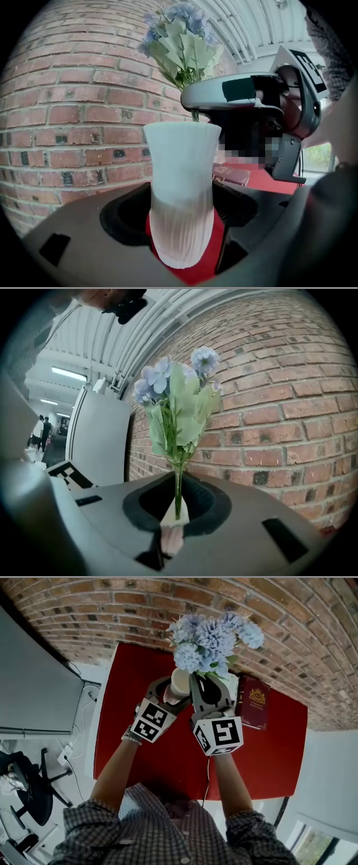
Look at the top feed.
1. Along the viewing direction, how far away is the point at (x=174, y=165)? Use cm. Return JSON.
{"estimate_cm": 7.5}
2. So which is further, the point at (x=125, y=76) or the point at (x=222, y=88)? Return JSON.
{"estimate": "point at (x=125, y=76)"}
3. Measure the straight-line distance from the point at (x=128, y=140) to the white ribbed vase seen at (x=182, y=190). Use cm. Return JSON.
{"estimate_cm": 22.7}
4. Which has the lower depth value, the point at (x=128, y=140) or the white ribbed vase seen at (x=182, y=190)? Return JSON.
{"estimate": "white ribbed vase seen at (x=182, y=190)"}
5. How far from the camera would you say the point at (x=170, y=169) is? Use cm. Return JSON.
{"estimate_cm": 7.7}
6. how far away is the point at (x=122, y=156) from the camera in this shot
Use cm. Return JSON.
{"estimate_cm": 22.0}
